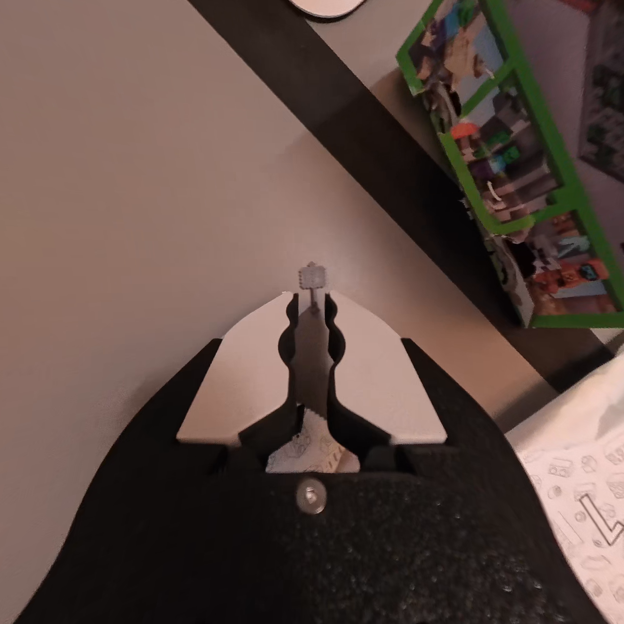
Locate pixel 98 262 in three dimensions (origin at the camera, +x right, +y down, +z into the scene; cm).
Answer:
(-12.6, -2.9, 15.5)

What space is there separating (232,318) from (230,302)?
0.010m

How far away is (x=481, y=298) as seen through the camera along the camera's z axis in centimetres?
17.3

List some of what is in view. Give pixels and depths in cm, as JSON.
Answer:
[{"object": "tiny grey toy axe", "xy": [312, 282], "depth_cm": 15.2}]

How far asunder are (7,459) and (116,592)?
0.605 ft

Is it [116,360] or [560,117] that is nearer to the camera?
[560,117]

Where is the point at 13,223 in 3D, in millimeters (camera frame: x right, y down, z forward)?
(-173, -51, 151)

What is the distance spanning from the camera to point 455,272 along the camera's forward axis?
17.2 centimetres

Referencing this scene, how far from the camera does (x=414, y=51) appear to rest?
5.97 inches

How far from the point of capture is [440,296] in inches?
6.73

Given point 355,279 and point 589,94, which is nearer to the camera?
point 589,94

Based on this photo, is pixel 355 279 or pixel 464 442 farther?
pixel 355 279

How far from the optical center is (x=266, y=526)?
4.5cm

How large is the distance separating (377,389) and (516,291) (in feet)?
0.460

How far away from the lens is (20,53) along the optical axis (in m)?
0.154

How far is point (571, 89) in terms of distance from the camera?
105 mm

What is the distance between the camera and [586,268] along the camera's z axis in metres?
0.126

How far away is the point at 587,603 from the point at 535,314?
15.6 cm
